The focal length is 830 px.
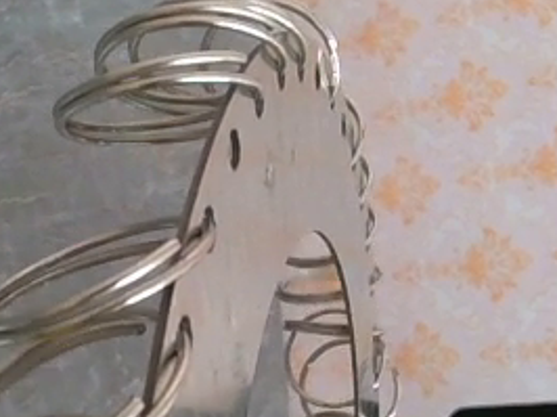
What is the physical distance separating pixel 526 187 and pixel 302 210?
60.4cm

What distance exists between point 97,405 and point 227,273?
35.4 centimetres

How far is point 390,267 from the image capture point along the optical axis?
71.5cm

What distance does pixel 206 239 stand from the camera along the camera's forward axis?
0.267ft

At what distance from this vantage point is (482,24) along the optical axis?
0.727 m

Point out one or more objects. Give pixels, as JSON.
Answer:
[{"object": "keyring", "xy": [252, 239]}]

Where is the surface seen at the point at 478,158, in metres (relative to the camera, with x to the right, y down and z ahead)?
(0.159, -0.039, 0.707)

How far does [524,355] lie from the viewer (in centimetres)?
66.5

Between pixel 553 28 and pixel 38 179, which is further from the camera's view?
pixel 553 28

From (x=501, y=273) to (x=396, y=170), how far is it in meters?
0.122

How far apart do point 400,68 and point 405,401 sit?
0.931 feet

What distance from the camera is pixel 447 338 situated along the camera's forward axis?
2.255ft

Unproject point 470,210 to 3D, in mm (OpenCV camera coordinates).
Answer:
(152, 3, 701)

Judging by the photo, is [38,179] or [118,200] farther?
[118,200]

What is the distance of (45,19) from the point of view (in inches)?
17.06

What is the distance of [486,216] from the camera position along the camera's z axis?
0.695m

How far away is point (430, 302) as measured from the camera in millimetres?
698
